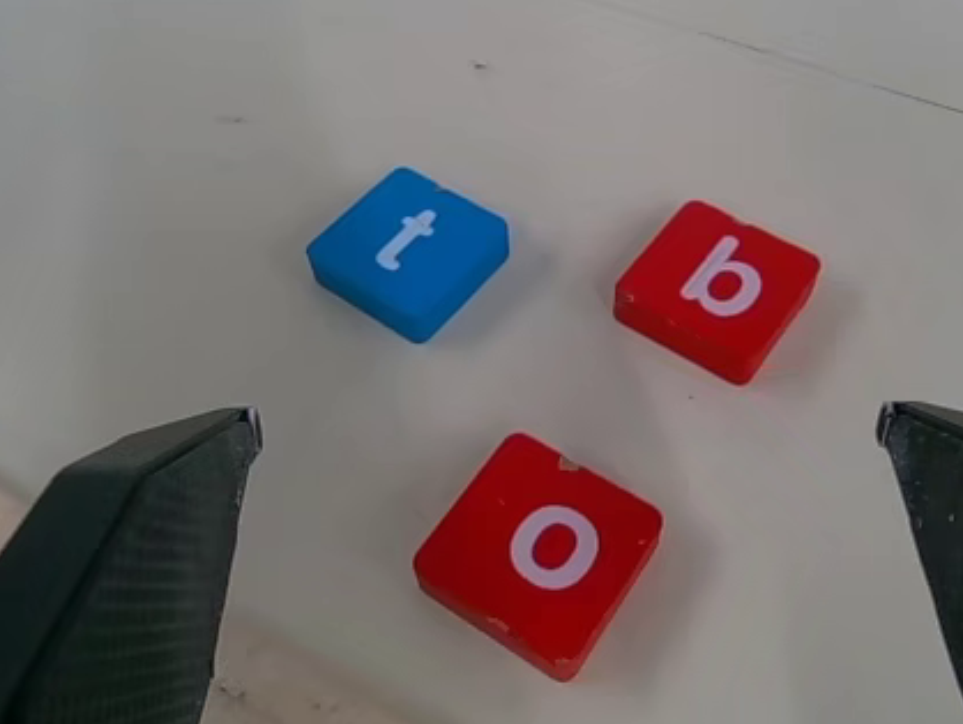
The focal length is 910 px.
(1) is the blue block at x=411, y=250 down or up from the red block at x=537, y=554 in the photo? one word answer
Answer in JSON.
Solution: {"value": "up"}
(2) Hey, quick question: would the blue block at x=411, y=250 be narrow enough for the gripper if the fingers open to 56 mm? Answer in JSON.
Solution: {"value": true}
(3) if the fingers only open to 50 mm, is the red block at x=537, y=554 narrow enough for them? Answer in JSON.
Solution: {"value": true}
